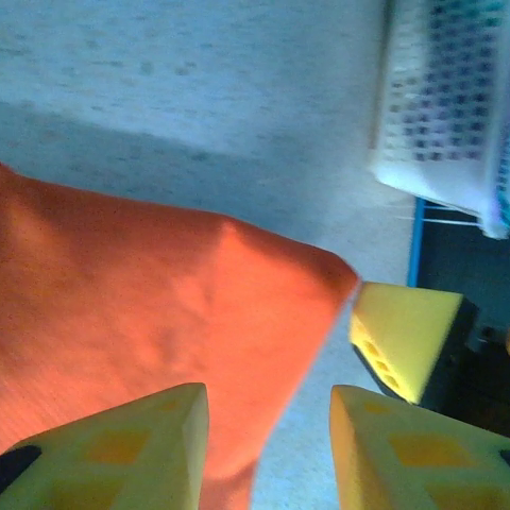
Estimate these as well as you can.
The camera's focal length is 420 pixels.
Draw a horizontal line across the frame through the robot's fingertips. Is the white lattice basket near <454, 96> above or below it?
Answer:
Above
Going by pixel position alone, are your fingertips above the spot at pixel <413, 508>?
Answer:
Yes
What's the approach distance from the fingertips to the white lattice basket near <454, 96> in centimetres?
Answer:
Around 26.8 centimeters
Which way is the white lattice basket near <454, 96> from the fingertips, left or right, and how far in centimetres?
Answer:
Right: 14.0 centimeters
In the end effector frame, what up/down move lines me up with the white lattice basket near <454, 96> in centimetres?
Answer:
Up: 3.8 centimeters
